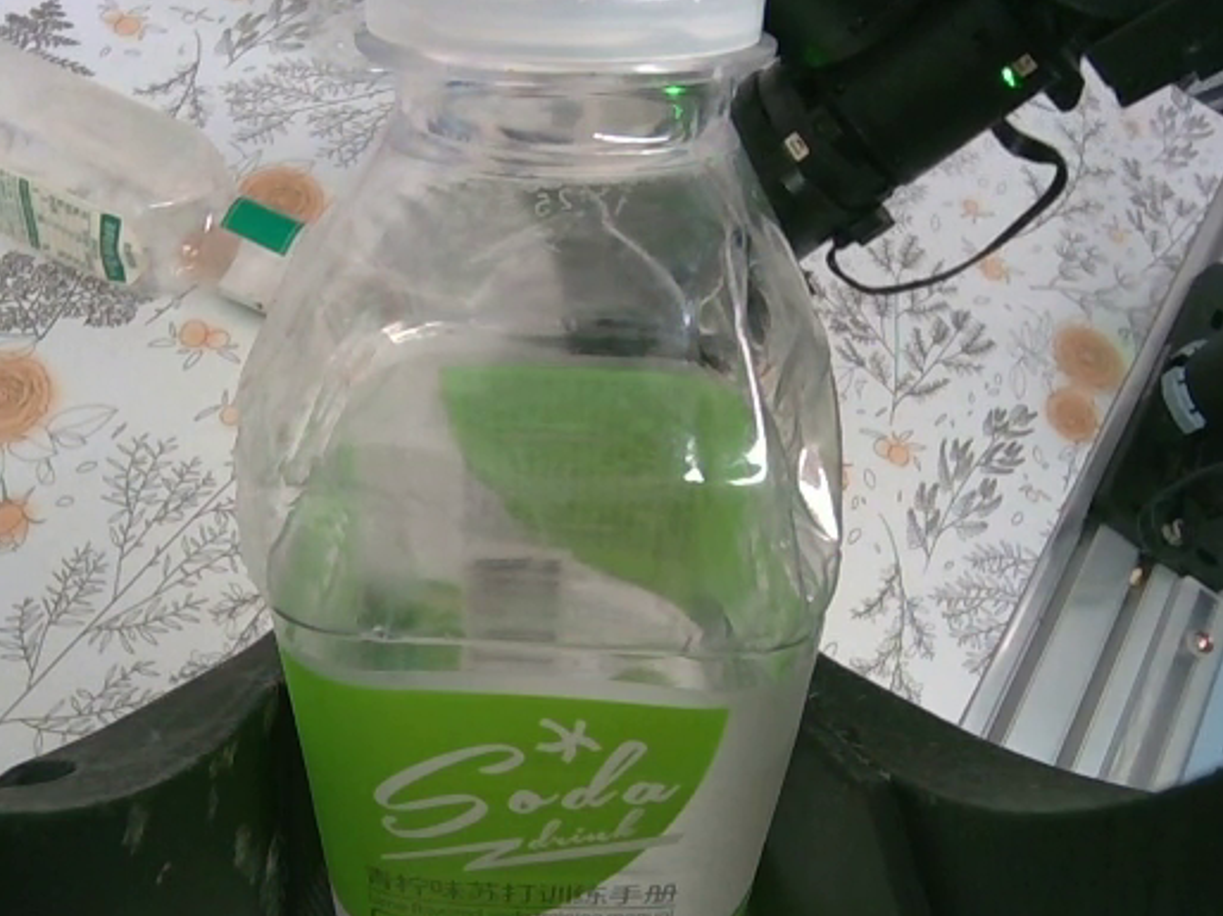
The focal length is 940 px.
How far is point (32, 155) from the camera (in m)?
0.345
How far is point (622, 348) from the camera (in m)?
0.078
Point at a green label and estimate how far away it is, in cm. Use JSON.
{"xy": [503, 802], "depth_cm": 8.6}
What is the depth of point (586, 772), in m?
0.084
